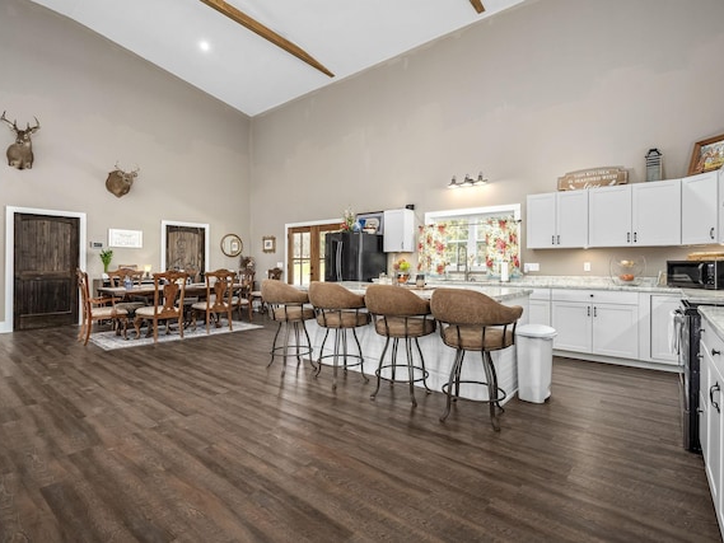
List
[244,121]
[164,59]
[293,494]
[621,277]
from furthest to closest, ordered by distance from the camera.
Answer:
[244,121]
[164,59]
[621,277]
[293,494]

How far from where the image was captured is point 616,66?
16.0 ft

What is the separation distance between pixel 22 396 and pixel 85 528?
7.87ft

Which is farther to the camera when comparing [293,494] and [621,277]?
[621,277]

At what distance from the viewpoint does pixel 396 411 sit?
2.99m

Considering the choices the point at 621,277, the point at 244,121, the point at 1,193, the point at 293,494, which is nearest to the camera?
the point at 293,494

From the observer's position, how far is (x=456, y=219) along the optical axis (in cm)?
635

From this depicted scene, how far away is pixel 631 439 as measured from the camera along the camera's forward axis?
2506 millimetres

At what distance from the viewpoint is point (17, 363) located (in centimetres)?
452

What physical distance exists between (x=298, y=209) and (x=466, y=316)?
6983 mm

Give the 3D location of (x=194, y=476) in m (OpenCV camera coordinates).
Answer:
(-0.90, 1.10, 2.10)

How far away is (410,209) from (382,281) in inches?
103

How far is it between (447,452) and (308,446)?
2.79 feet

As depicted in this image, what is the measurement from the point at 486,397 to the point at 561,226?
2903 mm

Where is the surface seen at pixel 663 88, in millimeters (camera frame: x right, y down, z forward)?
(3610, -2191, 4575)

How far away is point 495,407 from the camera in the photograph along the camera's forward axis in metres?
3.01

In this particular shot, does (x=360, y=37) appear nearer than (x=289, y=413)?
No

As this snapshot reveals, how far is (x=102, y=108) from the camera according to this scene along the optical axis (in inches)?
306

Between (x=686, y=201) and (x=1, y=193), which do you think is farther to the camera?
(x=1, y=193)

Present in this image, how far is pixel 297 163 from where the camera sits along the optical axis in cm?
908

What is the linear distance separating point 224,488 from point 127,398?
1.84m

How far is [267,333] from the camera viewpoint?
6.36 meters

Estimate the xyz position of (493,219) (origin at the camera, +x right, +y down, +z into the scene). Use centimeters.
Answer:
(201, -80, 589)
